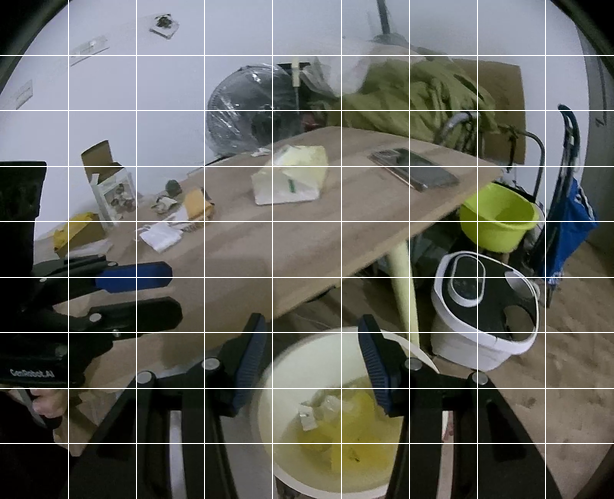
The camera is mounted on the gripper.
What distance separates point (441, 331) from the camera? 0.637 metres.
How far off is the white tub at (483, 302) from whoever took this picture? 0.528 metres.
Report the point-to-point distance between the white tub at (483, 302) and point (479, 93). 0.894 metres.
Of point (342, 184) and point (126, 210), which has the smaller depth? Point (342, 184).
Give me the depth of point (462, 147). 0.583 metres.
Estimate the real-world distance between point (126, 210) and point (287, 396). 0.575 metres.
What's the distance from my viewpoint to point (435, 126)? 0.521 metres.
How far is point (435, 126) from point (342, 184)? 0.447 metres.
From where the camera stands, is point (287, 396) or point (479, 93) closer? Point (287, 396).
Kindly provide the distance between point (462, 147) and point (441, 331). 0.602 metres.
